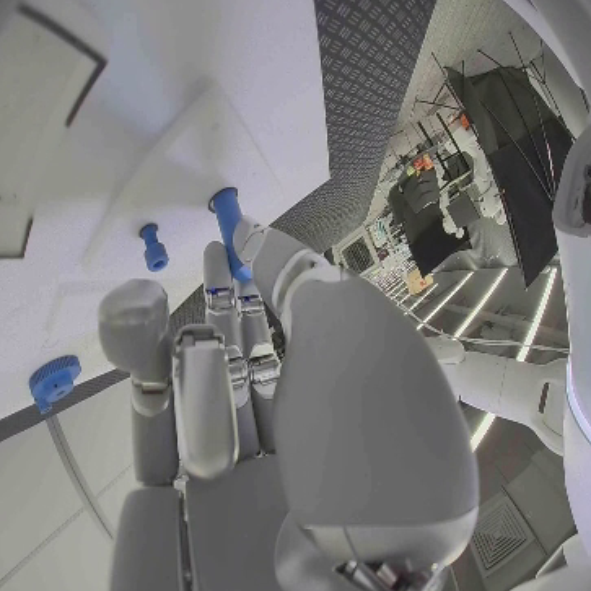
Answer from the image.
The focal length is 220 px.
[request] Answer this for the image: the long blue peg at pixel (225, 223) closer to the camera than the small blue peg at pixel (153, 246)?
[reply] No
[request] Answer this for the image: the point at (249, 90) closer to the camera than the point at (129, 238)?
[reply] Yes
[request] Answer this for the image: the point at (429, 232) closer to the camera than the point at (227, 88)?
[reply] No
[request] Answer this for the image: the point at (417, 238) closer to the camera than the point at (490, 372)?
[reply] No
